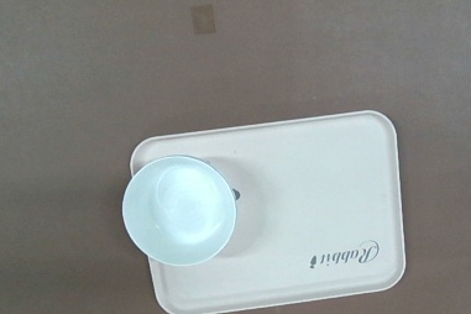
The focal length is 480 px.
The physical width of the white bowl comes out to 120 mm.
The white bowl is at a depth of 547 mm.
